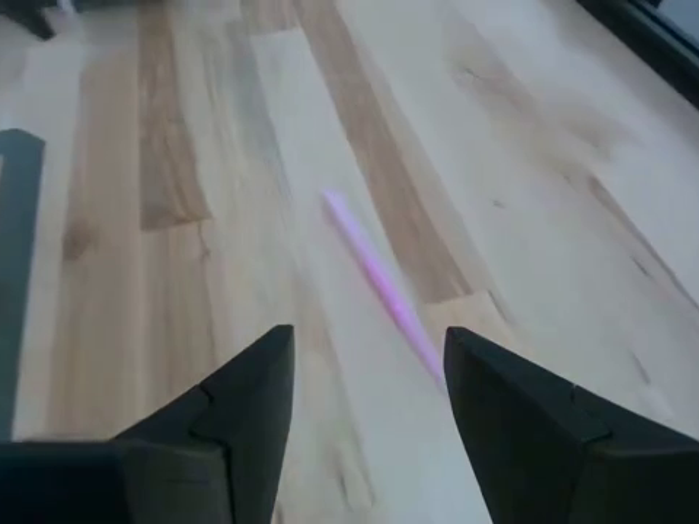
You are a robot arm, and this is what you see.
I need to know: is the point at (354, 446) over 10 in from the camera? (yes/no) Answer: no
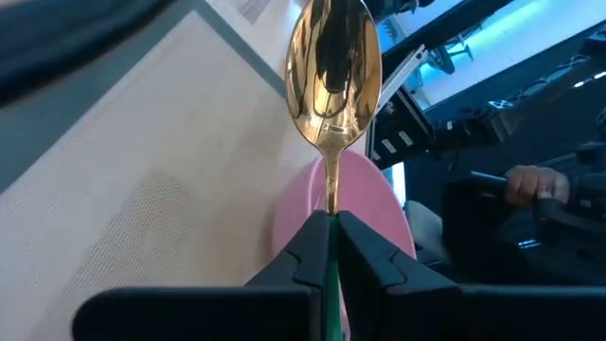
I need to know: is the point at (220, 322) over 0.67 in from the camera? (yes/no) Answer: yes
